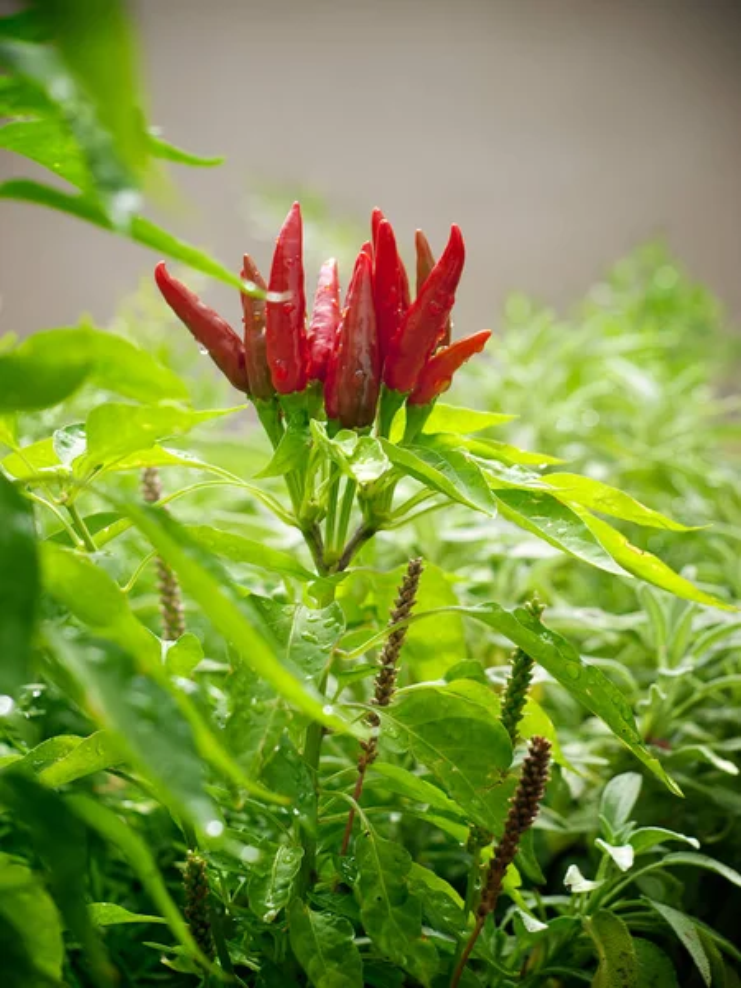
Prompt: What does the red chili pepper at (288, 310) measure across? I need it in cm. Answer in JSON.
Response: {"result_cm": 1}

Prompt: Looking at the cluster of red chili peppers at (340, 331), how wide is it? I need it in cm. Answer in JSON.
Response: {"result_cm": 8}

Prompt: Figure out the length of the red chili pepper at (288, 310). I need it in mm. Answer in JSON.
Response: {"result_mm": 53}

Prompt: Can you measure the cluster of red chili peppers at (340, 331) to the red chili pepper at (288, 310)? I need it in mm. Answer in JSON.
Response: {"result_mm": 22}

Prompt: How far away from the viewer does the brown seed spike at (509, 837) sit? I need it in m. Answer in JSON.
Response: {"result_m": 0.38}

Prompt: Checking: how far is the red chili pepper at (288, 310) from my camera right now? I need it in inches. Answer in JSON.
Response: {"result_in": 15}

